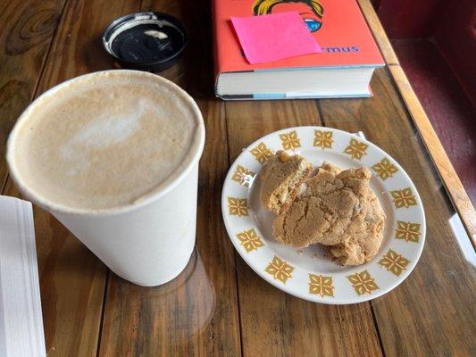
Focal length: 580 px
Query: From where this photo was taken, how far away is point (42,238)?
Result: It's about 16.5 inches away.
Query: Between the white ceramic plate at (313,259) and point (48,42), which is nearer the lens?
Result: Looks like the white ceramic plate at (313,259).
Query: Work out how far the cookie at (330,211) is from the camera's viewpoint.
Result: Its depth is about 15.4 inches.
Query: Depth of the pink sticky note at (274,37) from the viewer?
Result: Looks like 20.3 inches.
Query: For the log: distance between the black plastic coffee lid at (146,40) and the white ceramic plate at (313,259)?
Result: Roughly 10.4 inches.
